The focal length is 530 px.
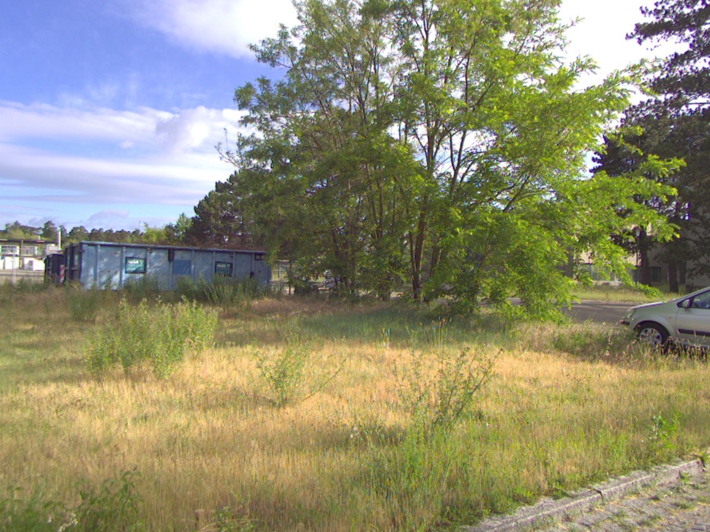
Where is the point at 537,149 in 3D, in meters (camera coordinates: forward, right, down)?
(10.17, 3.32, -2.08)

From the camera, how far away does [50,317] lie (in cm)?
1120

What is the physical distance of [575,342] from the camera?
10208mm

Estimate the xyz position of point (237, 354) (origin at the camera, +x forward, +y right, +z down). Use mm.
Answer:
(8156, -1845, 1340)

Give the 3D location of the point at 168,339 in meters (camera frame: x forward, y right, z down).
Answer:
(7.46, -2.70, 1.03)

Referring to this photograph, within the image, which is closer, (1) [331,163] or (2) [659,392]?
(2) [659,392]

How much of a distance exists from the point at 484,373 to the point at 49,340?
7.02 m

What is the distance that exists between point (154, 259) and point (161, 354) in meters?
11.1

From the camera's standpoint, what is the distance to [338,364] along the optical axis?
789 centimetres

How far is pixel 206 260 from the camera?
689 inches

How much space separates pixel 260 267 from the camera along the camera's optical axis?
61.7 ft

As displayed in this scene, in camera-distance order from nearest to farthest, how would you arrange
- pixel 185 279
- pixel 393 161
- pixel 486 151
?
1. pixel 393 161
2. pixel 486 151
3. pixel 185 279

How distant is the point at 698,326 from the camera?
10.1 metres

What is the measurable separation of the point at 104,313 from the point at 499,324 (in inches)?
347

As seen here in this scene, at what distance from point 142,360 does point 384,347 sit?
392 cm

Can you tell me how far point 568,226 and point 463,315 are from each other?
291 centimetres

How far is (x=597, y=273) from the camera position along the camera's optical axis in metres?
11.4

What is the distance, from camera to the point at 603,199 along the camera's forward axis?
10.8 meters

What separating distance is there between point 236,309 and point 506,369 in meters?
6.48

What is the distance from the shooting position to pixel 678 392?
21.8ft

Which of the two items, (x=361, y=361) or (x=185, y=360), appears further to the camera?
(x=361, y=361)

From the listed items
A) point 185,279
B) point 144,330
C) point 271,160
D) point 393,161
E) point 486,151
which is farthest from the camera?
point 185,279

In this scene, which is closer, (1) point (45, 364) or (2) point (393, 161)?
(1) point (45, 364)
